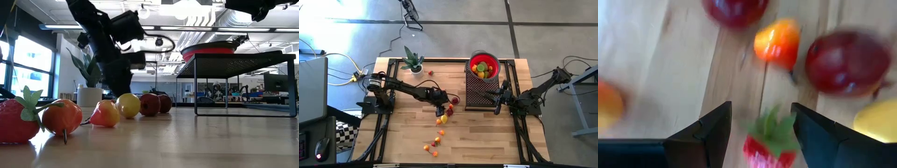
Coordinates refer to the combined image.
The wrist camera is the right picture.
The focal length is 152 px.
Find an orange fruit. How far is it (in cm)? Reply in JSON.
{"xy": [778, 42], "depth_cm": 9.6}
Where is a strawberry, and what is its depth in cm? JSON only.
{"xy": [768, 145], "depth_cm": 8.7}
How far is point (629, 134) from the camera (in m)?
0.10
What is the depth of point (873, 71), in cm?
8.3
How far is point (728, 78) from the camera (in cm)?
11.4
